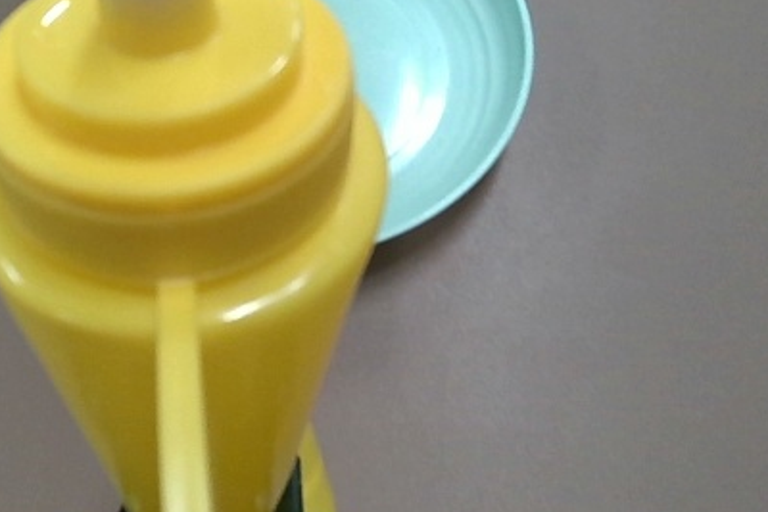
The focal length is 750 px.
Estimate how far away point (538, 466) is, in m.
0.266
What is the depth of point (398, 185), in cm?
30.6
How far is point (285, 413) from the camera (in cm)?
9.5
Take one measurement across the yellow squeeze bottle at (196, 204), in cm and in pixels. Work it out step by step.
Physical size ~ 4.4 cm
Opposite edges: (3, 293), (373, 124)
Apparent size = sqrt((373 - 3)**2 + (293 - 124)**2) = 407 px
